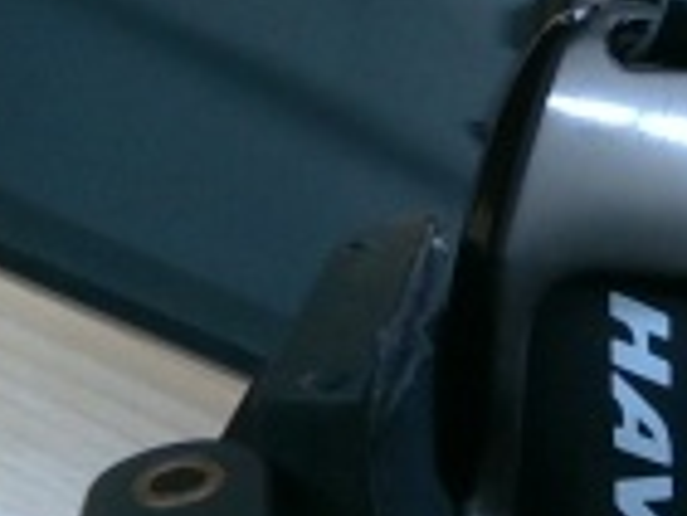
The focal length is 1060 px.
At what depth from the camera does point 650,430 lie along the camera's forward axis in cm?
8.0

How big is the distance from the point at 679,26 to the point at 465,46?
0.258 meters

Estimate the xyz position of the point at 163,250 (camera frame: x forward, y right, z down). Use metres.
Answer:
(0.357, -0.055, -0.003)

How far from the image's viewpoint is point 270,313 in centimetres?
34.9

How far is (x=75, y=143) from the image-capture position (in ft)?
1.195

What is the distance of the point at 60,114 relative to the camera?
365mm

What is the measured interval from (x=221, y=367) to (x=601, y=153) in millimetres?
280

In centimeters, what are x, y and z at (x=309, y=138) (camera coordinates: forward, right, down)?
(34.6, -0.9, -3.8)

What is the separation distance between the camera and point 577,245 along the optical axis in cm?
8.1

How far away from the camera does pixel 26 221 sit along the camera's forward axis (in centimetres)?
36.7

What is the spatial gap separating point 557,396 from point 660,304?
0.036ft

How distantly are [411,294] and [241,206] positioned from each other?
0.268 meters

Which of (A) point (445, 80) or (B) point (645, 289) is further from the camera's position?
(A) point (445, 80)

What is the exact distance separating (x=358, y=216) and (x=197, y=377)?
72mm

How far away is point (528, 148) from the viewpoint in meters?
0.083

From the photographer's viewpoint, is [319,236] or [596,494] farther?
[319,236]

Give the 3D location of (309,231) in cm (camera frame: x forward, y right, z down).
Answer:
(34.6, -0.9, -0.9)

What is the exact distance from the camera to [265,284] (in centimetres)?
34.9

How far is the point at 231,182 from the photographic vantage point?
0.352m

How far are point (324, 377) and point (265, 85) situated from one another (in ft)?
0.931
